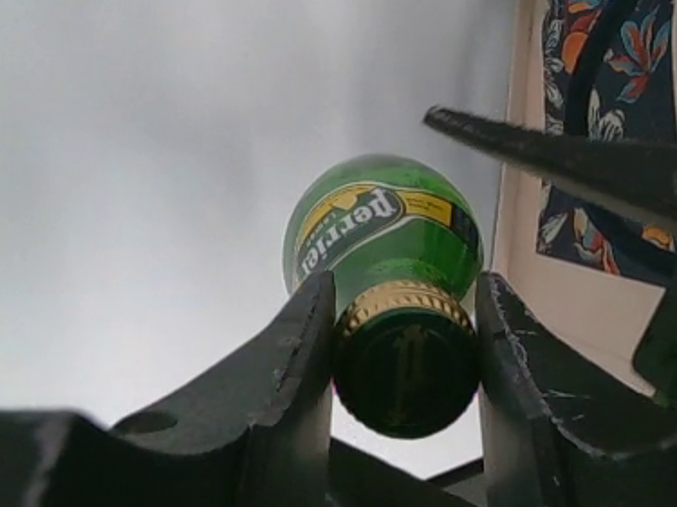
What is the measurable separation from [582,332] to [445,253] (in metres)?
0.269

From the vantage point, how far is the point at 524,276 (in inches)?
18.34

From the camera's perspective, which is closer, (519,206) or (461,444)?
(519,206)

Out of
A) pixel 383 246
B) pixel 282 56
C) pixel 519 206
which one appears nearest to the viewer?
pixel 383 246

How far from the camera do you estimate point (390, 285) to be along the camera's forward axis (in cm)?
13.1

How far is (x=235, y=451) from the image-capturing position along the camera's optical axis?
0.053 metres

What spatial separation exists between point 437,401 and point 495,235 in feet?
1.182

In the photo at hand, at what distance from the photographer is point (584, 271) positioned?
0.413 metres

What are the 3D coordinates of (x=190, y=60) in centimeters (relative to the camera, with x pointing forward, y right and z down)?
(39.0, -8.1, -10.6)

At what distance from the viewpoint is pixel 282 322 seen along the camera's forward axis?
11.4 centimetres

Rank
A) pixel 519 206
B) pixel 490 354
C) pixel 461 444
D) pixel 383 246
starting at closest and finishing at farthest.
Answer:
pixel 490 354 < pixel 383 246 < pixel 519 206 < pixel 461 444

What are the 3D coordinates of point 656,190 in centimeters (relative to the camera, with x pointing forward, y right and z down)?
(13.4, 6.3, -1.2)

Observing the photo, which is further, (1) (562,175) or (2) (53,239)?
(2) (53,239)

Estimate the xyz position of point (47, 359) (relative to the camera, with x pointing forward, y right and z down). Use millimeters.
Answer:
(395, -152, 55)

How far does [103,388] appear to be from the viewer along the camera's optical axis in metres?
0.407

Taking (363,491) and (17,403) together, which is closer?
(363,491)

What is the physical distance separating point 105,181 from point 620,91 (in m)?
0.280

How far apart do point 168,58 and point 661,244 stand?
0.892 feet

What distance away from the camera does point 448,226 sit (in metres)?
0.179

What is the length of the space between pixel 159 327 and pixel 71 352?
4.6 cm

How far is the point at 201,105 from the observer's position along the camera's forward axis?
0.396m

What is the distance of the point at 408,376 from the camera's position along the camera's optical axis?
0.407 feet

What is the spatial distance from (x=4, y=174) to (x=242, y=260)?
0.427 feet
